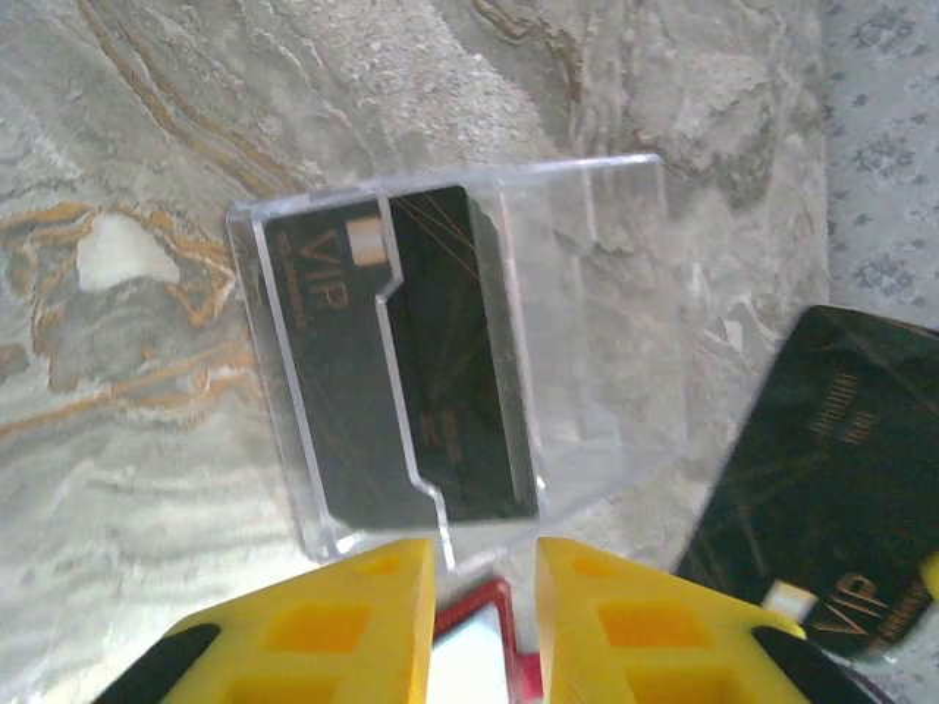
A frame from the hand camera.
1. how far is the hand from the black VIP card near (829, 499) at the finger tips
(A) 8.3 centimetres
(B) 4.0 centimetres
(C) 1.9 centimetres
A
